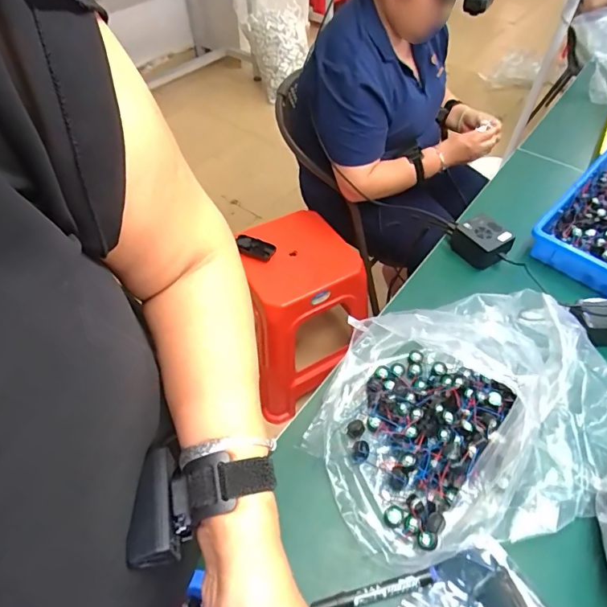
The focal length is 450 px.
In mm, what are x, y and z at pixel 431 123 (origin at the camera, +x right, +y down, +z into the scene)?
(333, -468, 1144)

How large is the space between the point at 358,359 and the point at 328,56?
72.4 centimetres

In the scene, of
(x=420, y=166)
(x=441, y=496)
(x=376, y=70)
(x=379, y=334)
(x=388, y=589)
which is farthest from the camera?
(x=420, y=166)

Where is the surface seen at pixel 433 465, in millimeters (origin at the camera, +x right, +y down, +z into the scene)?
(151, 186, 518)

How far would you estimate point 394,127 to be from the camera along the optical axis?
3.686 ft

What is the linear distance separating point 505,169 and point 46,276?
1182mm

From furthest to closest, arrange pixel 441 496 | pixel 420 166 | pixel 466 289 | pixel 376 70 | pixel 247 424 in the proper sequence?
pixel 420 166 > pixel 376 70 > pixel 466 289 > pixel 441 496 > pixel 247 424

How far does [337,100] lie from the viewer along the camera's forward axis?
98.1 cm

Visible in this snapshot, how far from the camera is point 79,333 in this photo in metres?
0.206

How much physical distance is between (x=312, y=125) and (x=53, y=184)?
3.238ft

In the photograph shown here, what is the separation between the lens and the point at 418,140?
1130 millimetres

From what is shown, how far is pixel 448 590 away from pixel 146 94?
0.528 metres

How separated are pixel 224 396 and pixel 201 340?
1.60 inches

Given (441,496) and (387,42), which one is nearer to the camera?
(441,496)

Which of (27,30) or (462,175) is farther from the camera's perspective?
(462,175)

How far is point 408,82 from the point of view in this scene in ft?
3.533

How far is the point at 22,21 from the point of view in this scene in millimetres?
173

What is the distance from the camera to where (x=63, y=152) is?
20.4cm

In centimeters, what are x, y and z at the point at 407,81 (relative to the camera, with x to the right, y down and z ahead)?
(25.3, -54.1, 107.1)

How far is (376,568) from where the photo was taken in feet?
1.585

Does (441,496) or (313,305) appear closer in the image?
(441,496)

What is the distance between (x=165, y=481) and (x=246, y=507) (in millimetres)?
66

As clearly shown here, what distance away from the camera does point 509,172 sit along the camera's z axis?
3.720ft
